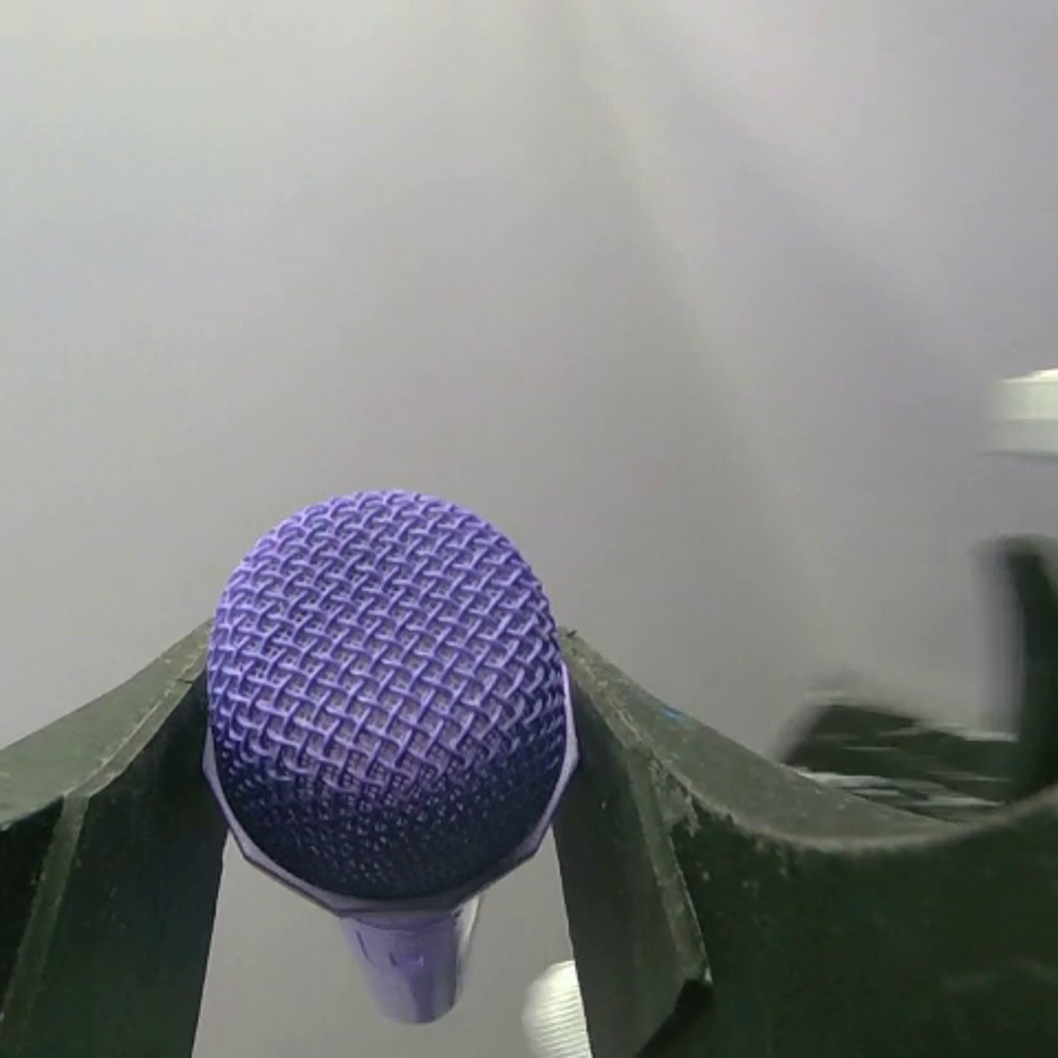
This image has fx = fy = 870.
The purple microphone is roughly 5 cm across.
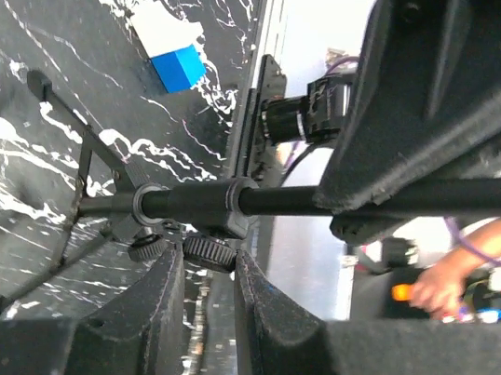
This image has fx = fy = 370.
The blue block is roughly 4 cm across.
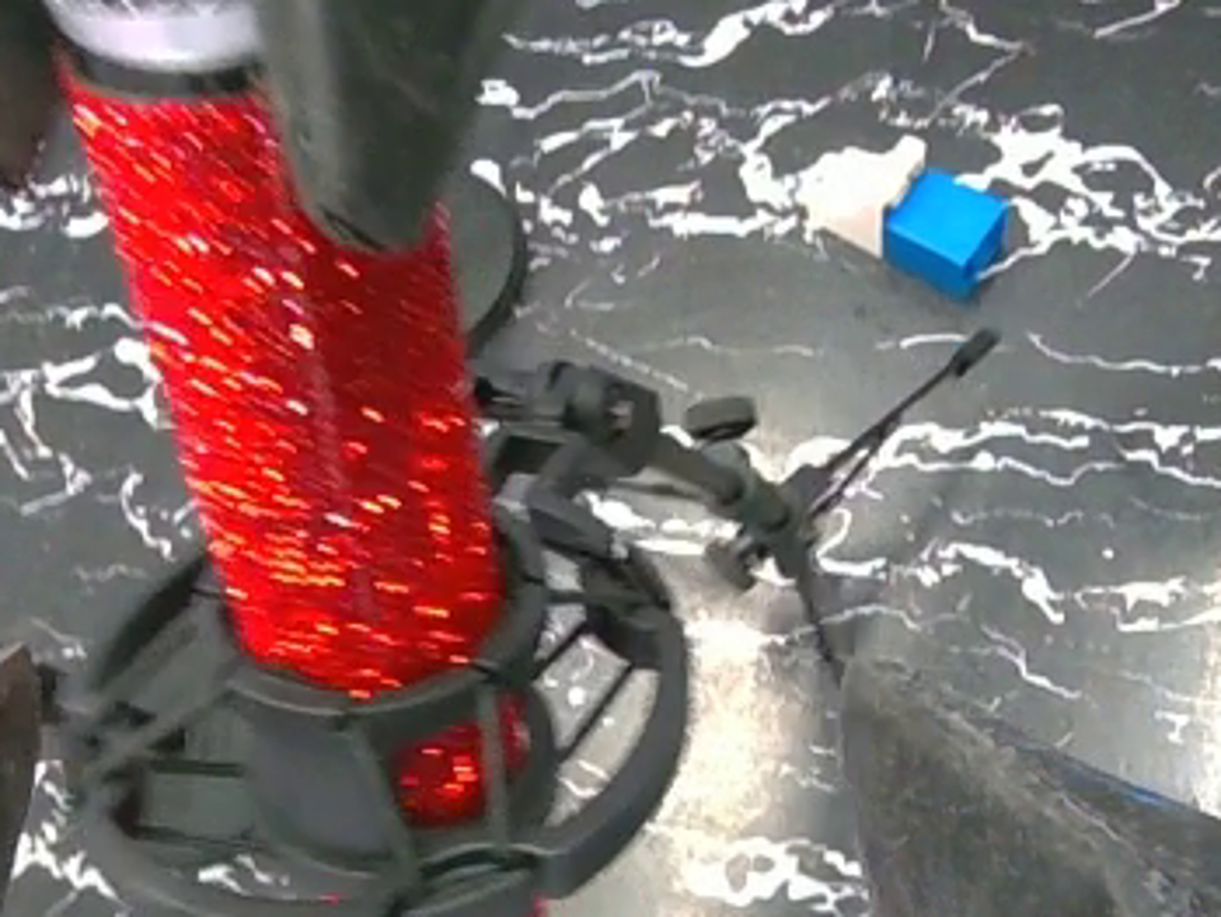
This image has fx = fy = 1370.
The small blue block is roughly 5 cm across.
